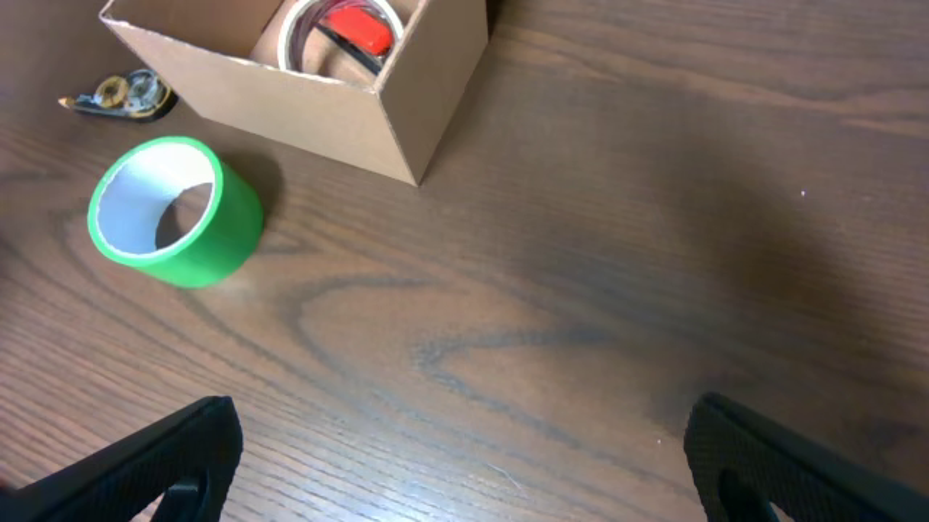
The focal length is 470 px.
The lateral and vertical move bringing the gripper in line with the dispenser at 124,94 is 27.0 cm left and 3.6 cm up.
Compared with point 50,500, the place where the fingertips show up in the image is higher.
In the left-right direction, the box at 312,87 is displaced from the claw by 7.8 cm left.
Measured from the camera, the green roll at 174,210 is 34.1 cm away.
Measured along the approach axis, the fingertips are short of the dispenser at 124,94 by 31.9 cm.
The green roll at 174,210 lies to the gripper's left.
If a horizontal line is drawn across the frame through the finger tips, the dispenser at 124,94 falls above it.
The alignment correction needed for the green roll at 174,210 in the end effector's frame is 21.0 cm left and 3.9 cm down.
